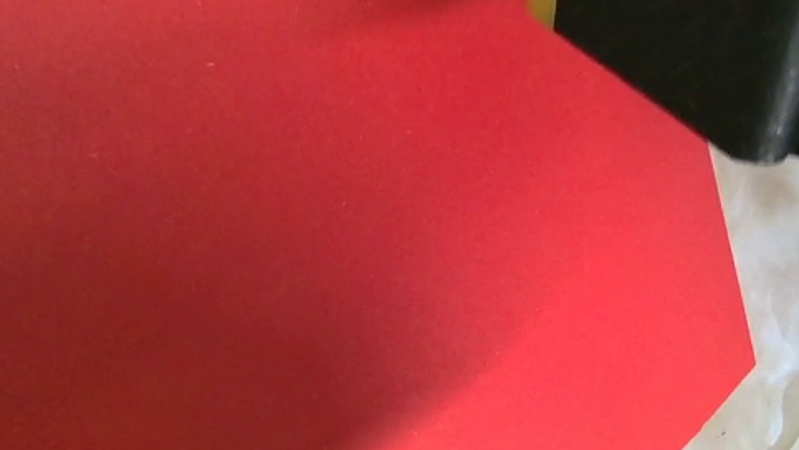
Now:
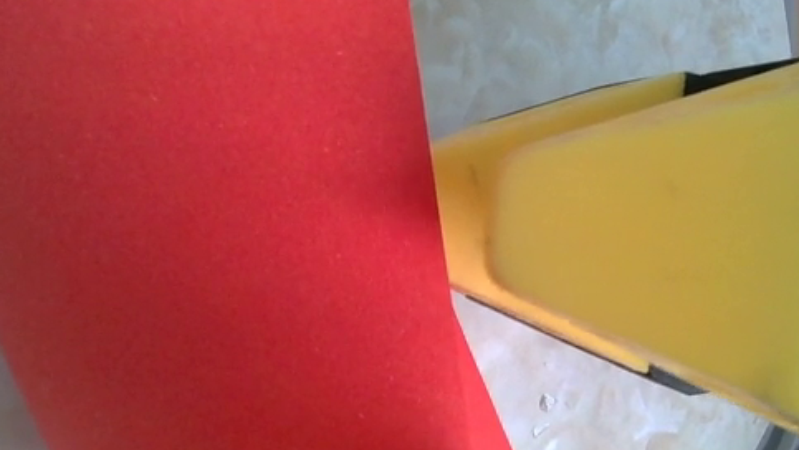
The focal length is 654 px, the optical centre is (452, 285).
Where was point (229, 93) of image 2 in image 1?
out of view
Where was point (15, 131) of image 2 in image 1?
out of view
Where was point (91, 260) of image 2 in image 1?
out of view
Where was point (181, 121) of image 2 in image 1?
out of view
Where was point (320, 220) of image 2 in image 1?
out of view
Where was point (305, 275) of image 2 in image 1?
out of view
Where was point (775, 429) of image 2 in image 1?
out of view
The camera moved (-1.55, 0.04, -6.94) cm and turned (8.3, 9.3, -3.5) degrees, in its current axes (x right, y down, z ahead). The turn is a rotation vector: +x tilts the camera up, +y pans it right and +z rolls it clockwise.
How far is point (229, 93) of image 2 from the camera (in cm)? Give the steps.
In image 1: out of view, so can't triangulate
Depth ≈ 8.4 cm
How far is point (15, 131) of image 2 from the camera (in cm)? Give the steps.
In image 1: out of view, so can't triangulate
Depth ≈ 8.2 cm
